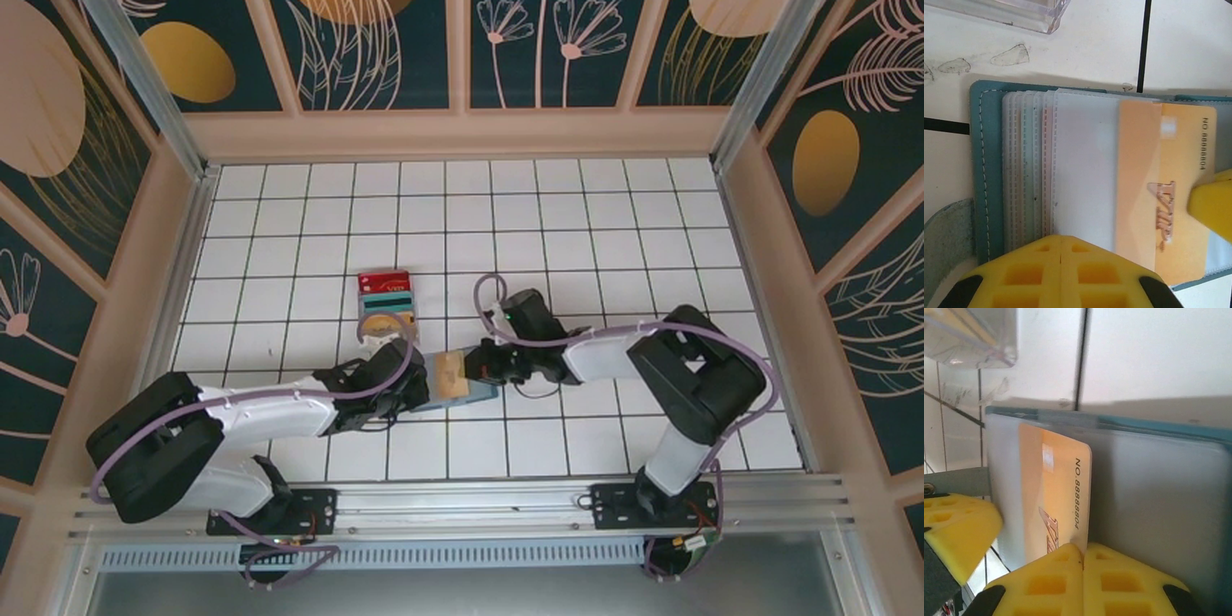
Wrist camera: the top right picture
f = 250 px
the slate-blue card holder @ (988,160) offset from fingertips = 1.0 in left, then 1.3 in up, then 0.3 in forward
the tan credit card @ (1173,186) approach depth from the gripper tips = 1.1 in
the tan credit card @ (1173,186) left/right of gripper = Right
